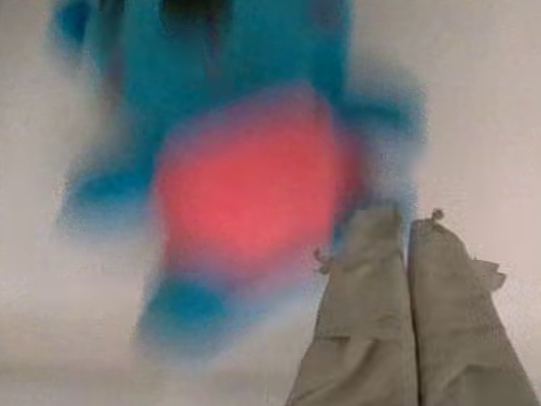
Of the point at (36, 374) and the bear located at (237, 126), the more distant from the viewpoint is the point at (36, 374).
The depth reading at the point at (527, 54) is 34.5 cm.
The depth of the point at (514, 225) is 33.0 cm.
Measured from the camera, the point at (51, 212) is 32.5 cm away.
